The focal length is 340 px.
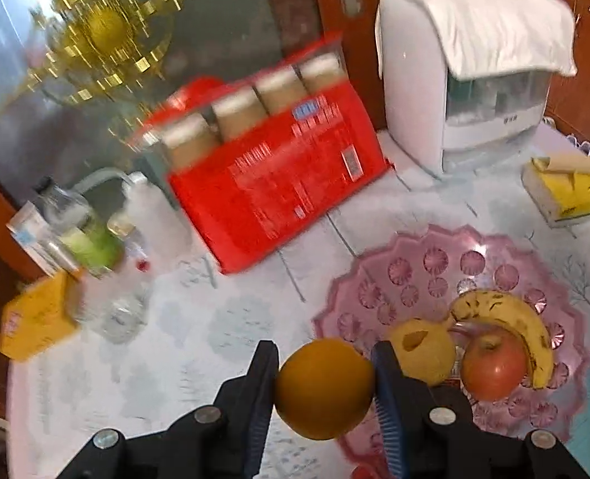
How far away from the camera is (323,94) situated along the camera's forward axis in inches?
16.06

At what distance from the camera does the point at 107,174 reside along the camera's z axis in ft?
1.293

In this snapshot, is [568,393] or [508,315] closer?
[568,393]

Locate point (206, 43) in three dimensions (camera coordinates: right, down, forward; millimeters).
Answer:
(-136, -294, 438)

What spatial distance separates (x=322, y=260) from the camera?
0.441 m

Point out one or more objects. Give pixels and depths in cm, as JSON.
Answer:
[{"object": "red apple", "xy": [490, 369], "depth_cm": 25.5}, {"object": "pale yellow fruit", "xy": [424, 353], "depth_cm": 27.7}, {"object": "banana", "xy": [515, 323], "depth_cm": 28.0}, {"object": "yellowish orange", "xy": [323, 387], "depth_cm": 9.6}]

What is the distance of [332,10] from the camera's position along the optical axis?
437 millimetres

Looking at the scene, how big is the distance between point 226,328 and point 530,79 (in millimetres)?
567

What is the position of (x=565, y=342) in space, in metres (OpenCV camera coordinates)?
(0.266, 0.097, 0.249)

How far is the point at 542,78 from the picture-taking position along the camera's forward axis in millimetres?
387

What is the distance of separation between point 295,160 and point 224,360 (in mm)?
255

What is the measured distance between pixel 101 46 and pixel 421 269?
51.9 cm

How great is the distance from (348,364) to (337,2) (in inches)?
20.54

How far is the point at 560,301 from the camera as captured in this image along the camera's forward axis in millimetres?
269

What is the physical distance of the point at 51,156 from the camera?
0.453 metres

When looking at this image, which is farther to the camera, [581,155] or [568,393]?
[581,155]

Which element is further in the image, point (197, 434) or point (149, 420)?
point (149, 420)

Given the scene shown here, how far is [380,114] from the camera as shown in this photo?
1.899 ft
